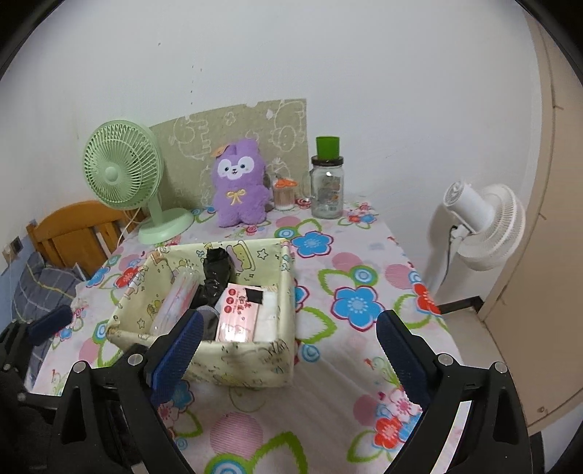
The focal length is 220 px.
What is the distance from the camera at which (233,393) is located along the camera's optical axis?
0.209 meters

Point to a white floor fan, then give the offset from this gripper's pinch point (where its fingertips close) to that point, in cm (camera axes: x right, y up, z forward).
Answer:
(481,226), offset (54.9, 10.3, 33.8)

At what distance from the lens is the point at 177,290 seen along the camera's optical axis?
0.245 metres

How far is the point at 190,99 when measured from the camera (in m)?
0.455

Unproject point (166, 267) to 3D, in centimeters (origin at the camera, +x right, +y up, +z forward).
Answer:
(-18.0, -2.6, 29.3)

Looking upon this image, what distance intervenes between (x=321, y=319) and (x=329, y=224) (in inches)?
10.05

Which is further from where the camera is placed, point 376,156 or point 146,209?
point 146,209

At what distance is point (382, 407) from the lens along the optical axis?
0.589 feet

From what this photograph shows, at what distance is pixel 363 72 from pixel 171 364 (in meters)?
0.658

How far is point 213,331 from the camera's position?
0.238 metres

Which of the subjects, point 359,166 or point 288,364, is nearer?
point 288,364

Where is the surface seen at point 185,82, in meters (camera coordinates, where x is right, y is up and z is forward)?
(-0.276, 0.443, 0.422)

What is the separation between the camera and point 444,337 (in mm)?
234

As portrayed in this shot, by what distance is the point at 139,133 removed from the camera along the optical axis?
323mm

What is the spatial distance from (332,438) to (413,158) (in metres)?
0.688

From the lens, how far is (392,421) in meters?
0.164

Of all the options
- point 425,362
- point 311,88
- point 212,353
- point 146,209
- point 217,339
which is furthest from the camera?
point 146,209

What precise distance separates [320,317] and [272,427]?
6.27 inches
